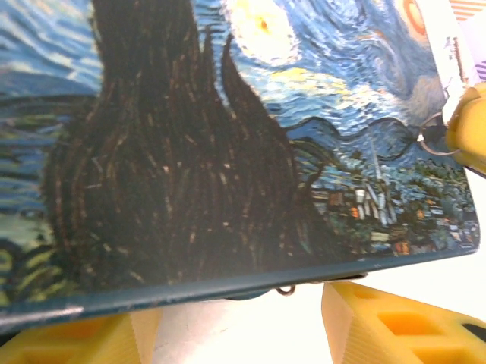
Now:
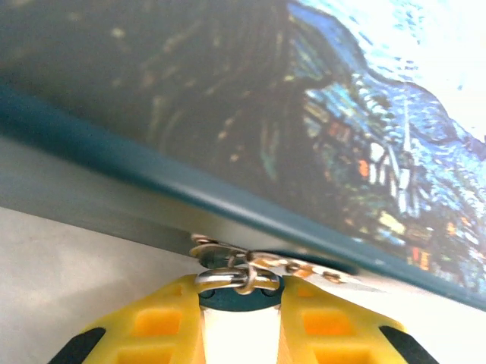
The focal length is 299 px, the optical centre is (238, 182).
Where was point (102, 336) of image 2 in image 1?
on the gripper
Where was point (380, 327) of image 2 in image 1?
on the gripper
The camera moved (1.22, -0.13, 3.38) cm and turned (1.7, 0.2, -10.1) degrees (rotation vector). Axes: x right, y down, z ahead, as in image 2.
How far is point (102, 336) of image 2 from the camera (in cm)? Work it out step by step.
Same point in image 1: it moves with the camera, so can't triangulate
Depth by eye ~ 6.0 cm
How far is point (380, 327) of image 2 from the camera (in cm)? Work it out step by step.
Same point in image 1: it moves with the camera, so can't triangulate
Depth by eye ~ 6.2 cm
